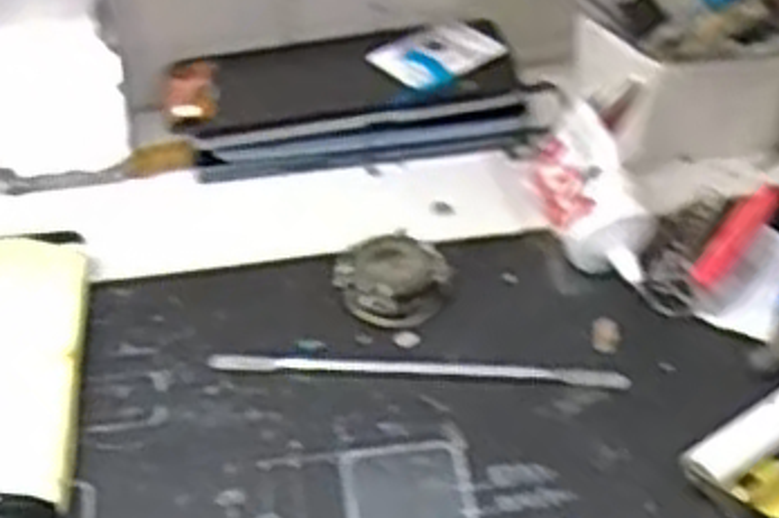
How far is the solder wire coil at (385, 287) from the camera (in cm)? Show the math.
Edge pixels: (332, 277), (453, 277)
True size ≈ 5.3 cm
Size in the image = 453 − 332 = 121 px
Focal length ≈ 1300 px
Distance = focal length × true size ÷ size in the image = 1300 × 5.3 ÷ 121 = 56.9 cm
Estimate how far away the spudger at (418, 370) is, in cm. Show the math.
Edge pixels: (205, 360), (630, 381)
True size ≈ 17.8 cm
Size in the image = √((630 − 205)² + (381 − 360)²) = 426 px
Distance = focal length × true size ÷ size in the image = 1300 × 17.8 ÷ 426 = 54.3 cm
